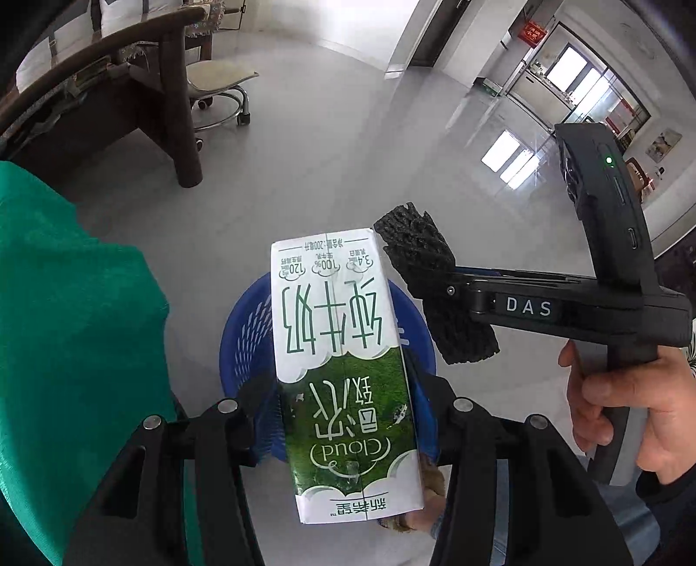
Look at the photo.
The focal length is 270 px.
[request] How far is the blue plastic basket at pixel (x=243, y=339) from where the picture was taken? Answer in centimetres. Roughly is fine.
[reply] Approx. 29 cm
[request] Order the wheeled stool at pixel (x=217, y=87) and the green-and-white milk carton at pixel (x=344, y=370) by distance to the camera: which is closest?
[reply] The green-and-white milk carton
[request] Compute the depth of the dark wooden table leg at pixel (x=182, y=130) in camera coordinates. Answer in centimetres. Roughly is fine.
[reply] Approx. 45 cm
